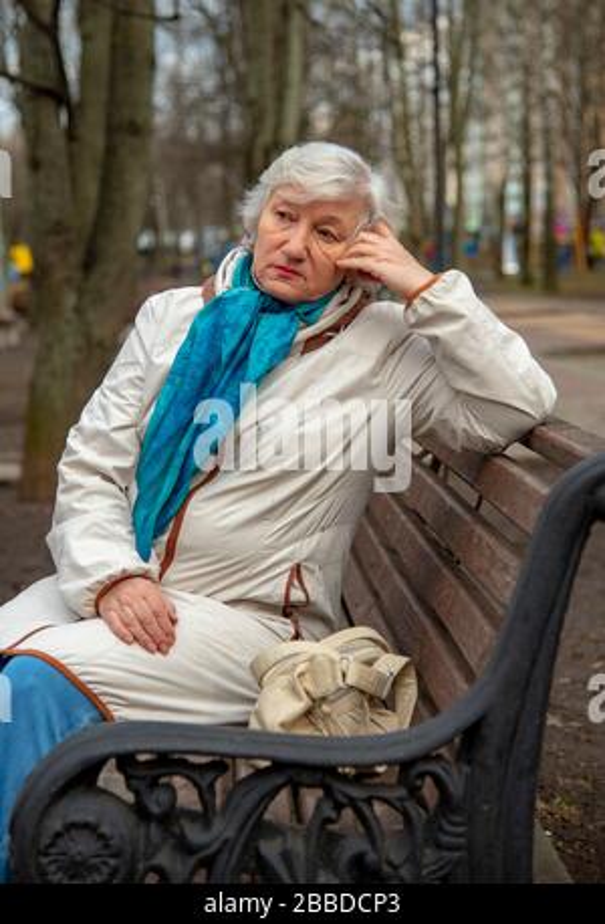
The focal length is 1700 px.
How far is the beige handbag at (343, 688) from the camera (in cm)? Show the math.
Edges: (256, 679), (417, 679)
Actual size: about 27.5 cm
Apparent size = 417 - 256 = 161 px
Distance from the camera = focal length * actual size / apparent size = 1700 * 27.5 / 161 = 290.4 cm
